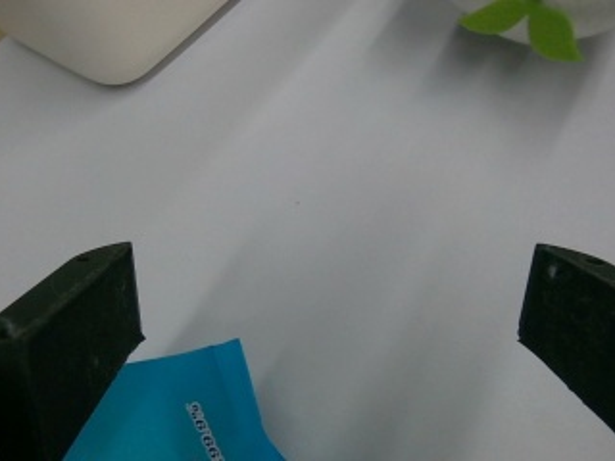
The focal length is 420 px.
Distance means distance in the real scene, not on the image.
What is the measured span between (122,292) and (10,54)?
355mm

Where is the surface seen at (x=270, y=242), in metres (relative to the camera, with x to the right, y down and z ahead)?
(-0.020, 0.007, 0.223)

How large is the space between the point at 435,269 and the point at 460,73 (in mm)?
135

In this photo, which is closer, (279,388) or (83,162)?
(279,388)

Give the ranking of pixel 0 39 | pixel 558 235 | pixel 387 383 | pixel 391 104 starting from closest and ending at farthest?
pixel 387 383 < pixel 558 235 < pixel 391 104 < pixel 0 39

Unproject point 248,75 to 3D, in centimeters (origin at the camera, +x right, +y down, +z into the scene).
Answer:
(-4.1, -10.7, 28.6)

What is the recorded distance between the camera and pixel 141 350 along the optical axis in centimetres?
20.1

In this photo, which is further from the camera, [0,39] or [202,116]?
[0,39]

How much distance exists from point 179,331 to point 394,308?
105 millimetres

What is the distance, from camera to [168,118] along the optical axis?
0.903ft

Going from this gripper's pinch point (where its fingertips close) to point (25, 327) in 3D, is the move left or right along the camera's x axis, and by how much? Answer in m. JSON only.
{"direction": "left", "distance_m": 0.047}

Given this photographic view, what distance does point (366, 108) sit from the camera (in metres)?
0.260

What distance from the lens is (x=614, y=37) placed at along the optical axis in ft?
0.863

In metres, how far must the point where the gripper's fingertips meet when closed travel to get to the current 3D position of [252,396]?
0.078

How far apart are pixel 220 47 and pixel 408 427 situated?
274mm

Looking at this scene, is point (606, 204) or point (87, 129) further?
point (87, 129)

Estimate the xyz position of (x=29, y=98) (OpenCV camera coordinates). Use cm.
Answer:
(-20.7, -9.8, 30.1)

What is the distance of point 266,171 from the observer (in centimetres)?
24.5

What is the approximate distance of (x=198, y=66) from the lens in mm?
297

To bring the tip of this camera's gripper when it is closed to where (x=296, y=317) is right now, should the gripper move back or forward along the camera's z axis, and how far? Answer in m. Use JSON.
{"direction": "forward", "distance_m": 0.088}

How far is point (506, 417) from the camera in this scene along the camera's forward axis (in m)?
0.173

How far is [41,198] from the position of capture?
0.254m

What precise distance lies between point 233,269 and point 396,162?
0.357ft

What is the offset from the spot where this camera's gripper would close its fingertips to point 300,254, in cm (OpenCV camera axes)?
(-0.9, 0.5, 10.4)

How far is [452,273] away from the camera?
0.204 meters

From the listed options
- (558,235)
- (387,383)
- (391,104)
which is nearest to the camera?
(387,383)

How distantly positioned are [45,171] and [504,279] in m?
0.279
